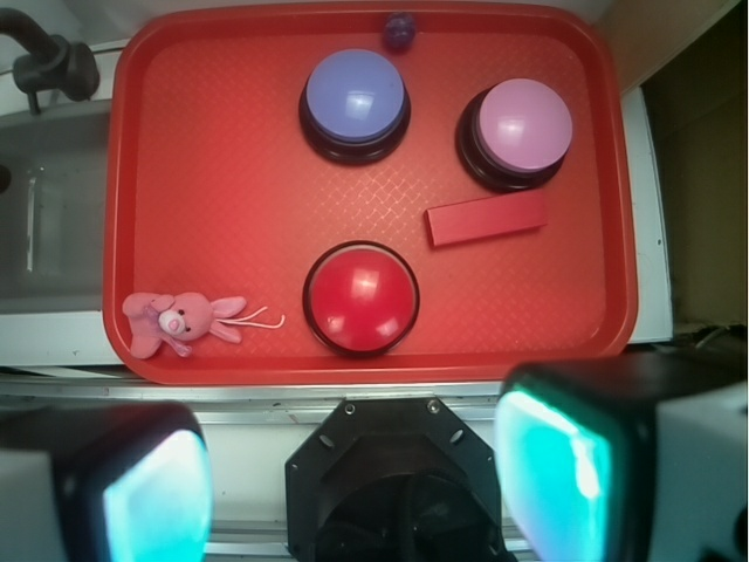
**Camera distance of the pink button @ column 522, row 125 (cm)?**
27.6 cm.

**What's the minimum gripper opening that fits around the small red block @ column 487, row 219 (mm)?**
29 mm.

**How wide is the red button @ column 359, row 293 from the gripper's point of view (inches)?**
3.2 in.

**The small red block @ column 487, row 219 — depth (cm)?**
29.1 cm.

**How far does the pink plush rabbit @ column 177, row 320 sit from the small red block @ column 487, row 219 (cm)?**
23.8 cm.

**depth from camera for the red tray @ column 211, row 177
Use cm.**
30.7 cm.

